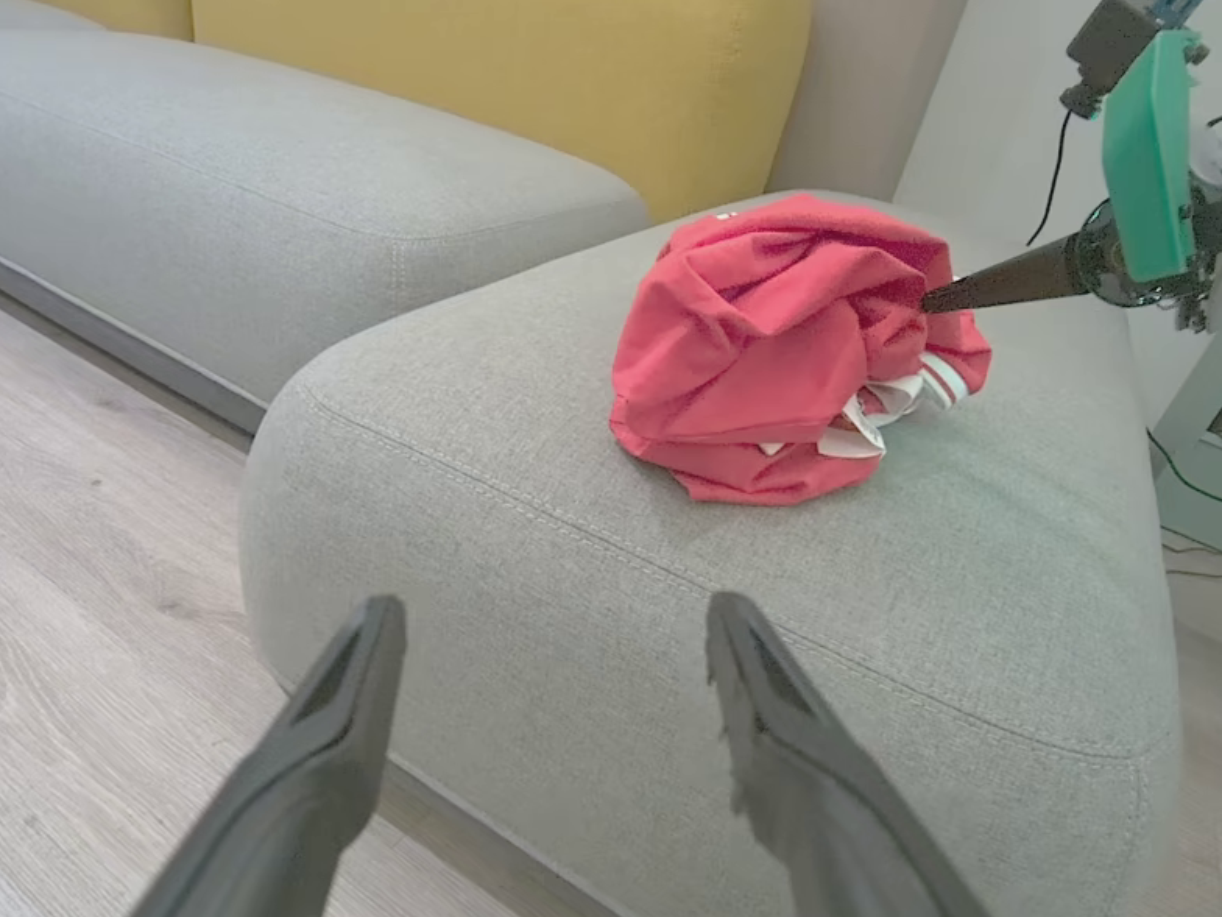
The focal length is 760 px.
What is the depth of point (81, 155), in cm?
89.1
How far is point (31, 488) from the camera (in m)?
0.84
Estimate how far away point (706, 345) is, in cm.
35.0
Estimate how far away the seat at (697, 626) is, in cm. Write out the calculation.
Actual size ≈ 53.9 cm
Opposite edges: (241, 545), (1180, 712)
Size in pixels = √((1180 − 241)² + (712 − 545)²) = 954 px
Distance from the camera = focal length × actual size ÷ size in pixels = 760 × 53.9 ÷ 954 = 42.9 cm
